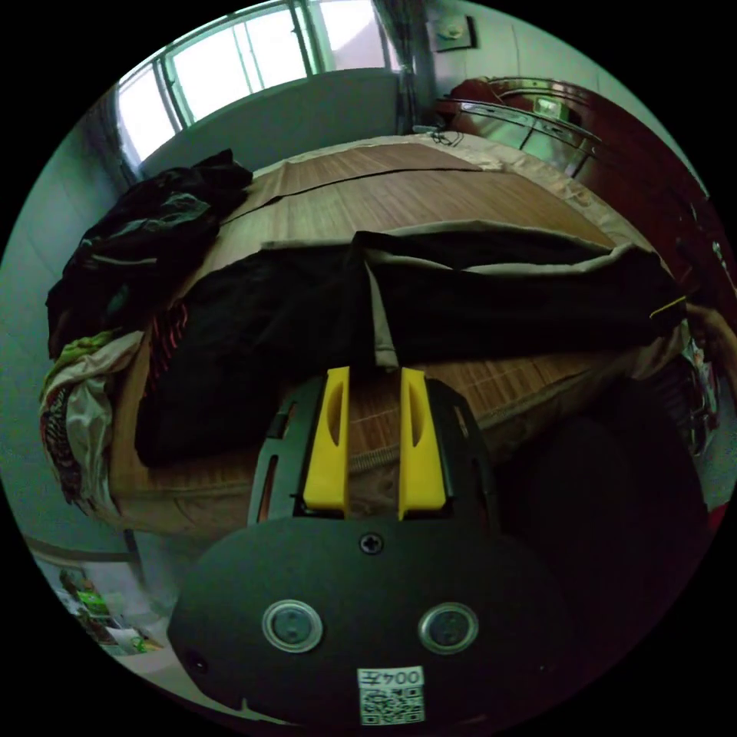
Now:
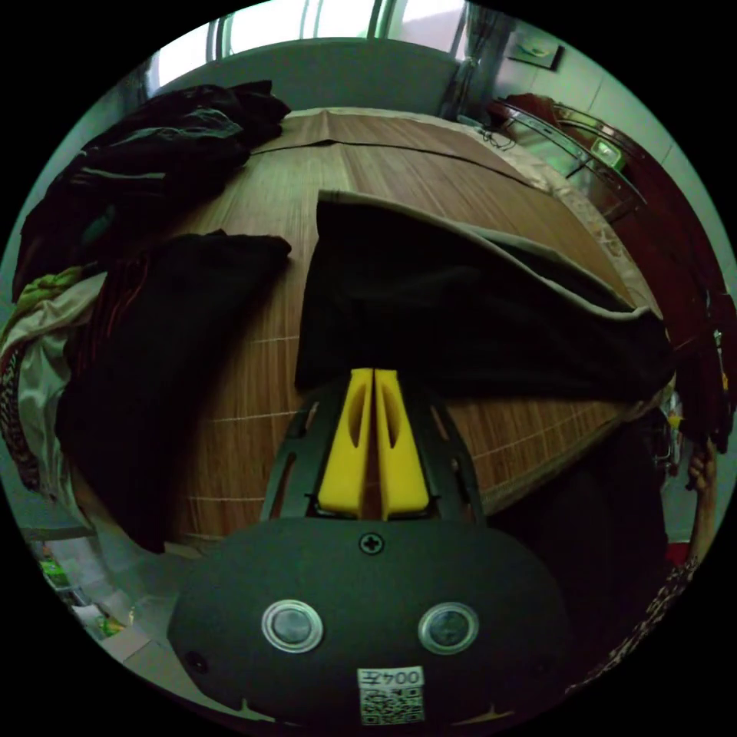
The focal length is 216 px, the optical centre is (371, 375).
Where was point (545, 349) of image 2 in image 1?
[426, 317]
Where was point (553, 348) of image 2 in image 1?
[441, 313]
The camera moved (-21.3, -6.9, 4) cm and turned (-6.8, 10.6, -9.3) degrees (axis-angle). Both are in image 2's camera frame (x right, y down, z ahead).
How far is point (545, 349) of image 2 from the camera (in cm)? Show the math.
In image 1: (426, 317)
Lens distortion: too large to triangulate
Depth: about 25.2 cm
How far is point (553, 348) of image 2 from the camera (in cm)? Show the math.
In image 1: (441, 313)
Lens distortion: too large to triangulate
Depth: about 25.5 cm
